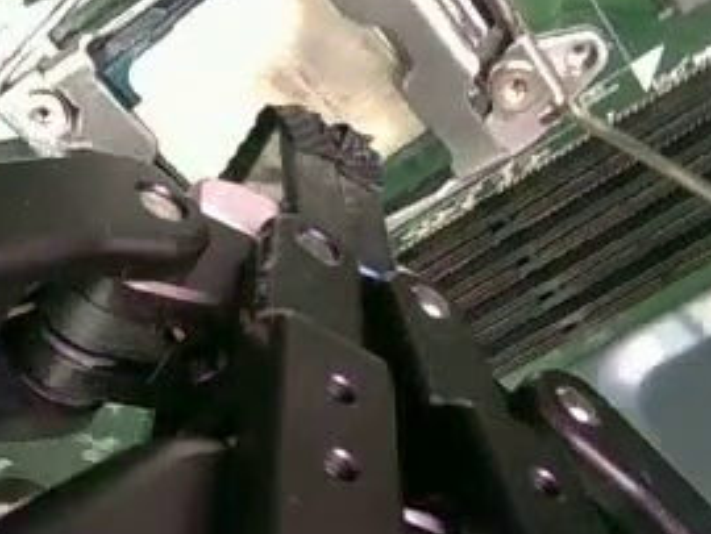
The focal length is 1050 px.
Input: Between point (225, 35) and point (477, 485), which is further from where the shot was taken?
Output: The farther one is point (225, 35).
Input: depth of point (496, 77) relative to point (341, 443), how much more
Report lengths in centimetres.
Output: Depth difference is 10.4 cm.
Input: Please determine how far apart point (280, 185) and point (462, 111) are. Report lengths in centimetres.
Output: Best guess: 6.0 cm.
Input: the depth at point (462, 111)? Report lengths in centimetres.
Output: Around 19.2 cm.
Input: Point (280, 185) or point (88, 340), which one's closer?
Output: Point (88, 340) is closest.
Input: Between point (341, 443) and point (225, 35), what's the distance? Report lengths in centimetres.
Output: Best guess: 10.6 cm.
